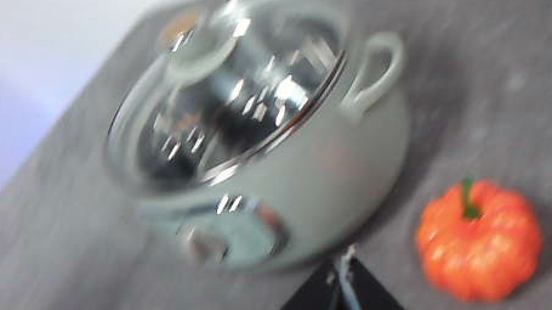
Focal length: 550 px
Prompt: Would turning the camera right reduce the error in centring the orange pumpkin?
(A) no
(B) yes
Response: (B) yes

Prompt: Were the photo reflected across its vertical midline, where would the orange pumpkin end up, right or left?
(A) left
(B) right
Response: (A) left

